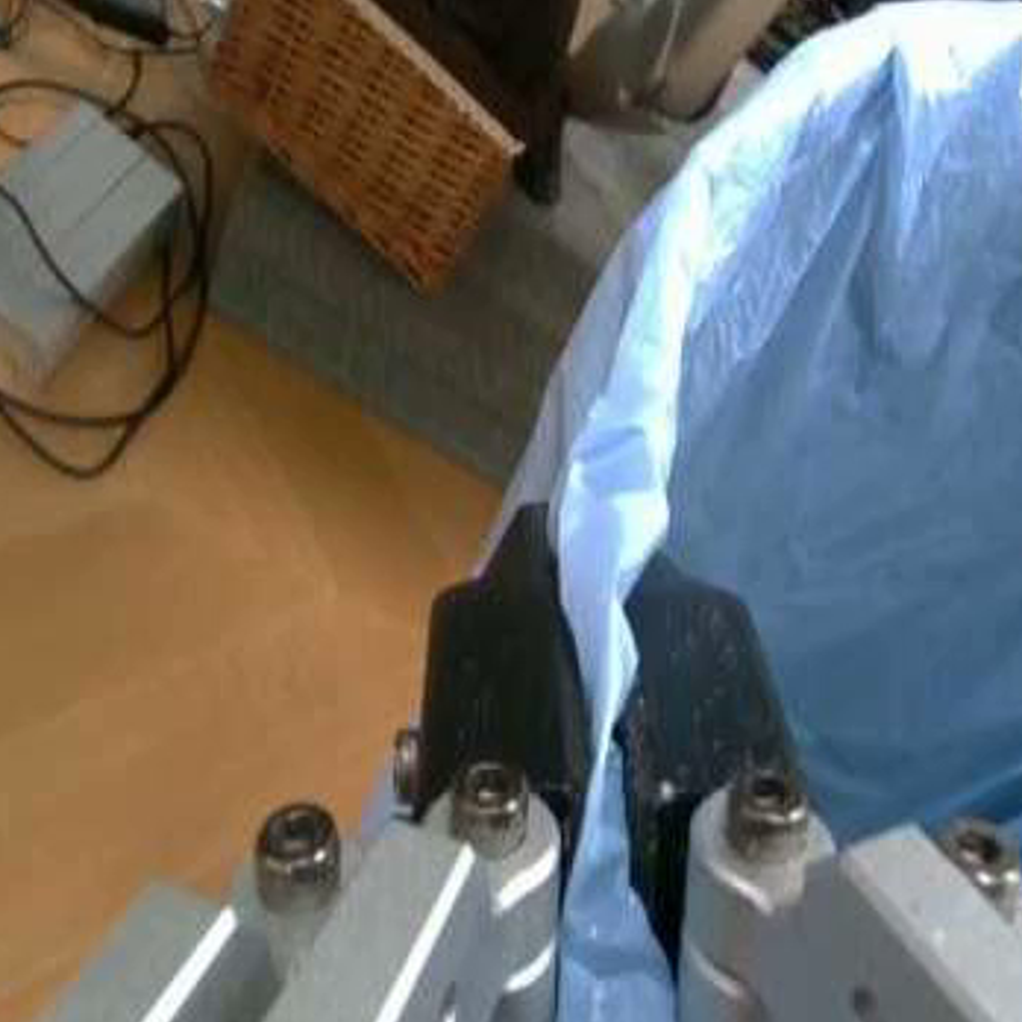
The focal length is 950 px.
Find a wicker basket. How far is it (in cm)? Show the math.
Position in the image: (321, 74)
Opposite edges: (286, 163), (404, 36)
Span in the image = sqrt((404 - 286)**2 + (163 - 36)**2) = 173 px
True span ~ 17.4 cm
Depth = focal length * true span / span in the image = 950 * 17.4 / 173 = 95.5 cm
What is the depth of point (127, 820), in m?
0.774
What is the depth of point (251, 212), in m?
0.983
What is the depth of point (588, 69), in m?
1.109
